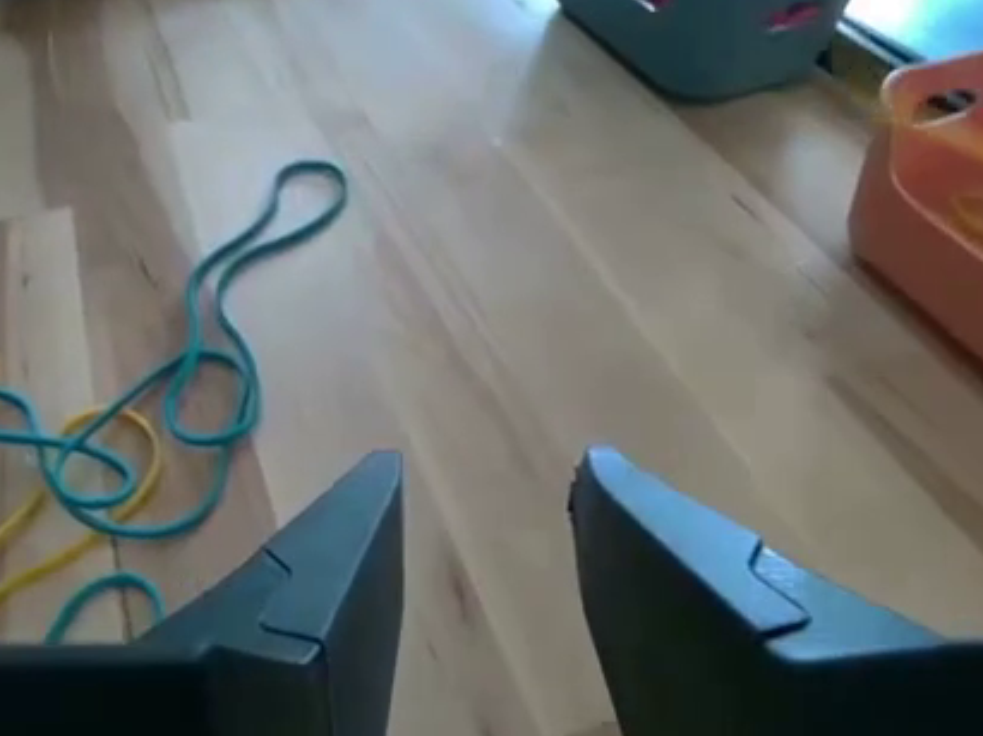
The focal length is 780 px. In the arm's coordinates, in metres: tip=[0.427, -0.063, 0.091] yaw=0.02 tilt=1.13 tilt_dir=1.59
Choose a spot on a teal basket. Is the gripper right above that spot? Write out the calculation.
Teal basket: at (706, 44)
Spot straight below the gripper: (473, 724)
Gap right in the image ≈ 0.112 m
Gap up in the image ≈ 0.269 m
Image right, in the arm's axes = (cos(yaw), sin(yaw)) = (cos(0.02), sin(0.02)) = (1.000, 0.020)
Image up, in the arm's axes = (-sin(yaw), cos(yaw)) = (-0.020, 1.000)
Move = gap right × image right + gap up × image up = 0.112 × (1.000, 0.020) + 0.269 × (-0.020, 1.000) = (0.107, 0.271) m
New position = tip + move = (0.427, -0.063) + (0.107, 0.271) = (0.534, 0.208) m
Distance to move = √(0.107² + 0.271²) = 0.291 m
Lined up (within 0.02 m)? 0.291 ≥ 0.02, so no
